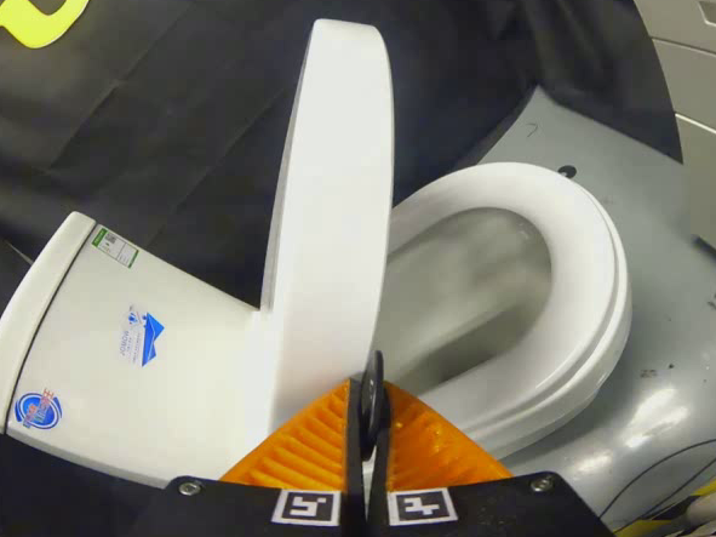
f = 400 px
Question: The spot at (476, 154) to the spot near (676, 375), how far?
Answer: 944 mm.

Question: is the spot near (676, 375) closer than 800 mm to the camera
Answer: Yep.

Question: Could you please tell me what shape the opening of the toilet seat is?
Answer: The opening of the toilet seat is oval.

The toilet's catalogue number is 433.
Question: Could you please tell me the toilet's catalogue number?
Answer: The toilet's catalogue number is 433.

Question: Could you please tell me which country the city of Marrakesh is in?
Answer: Marrakesh is in Morocco.

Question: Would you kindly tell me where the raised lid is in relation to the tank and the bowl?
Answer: The raised lid is between the tank and the bowl.

Question: Does the tank near (119, 350) or the spot at (359, 9) sit farther from the camera?
Answer: The spot at (359, 9).

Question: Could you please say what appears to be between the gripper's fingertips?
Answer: A dark, rounded object

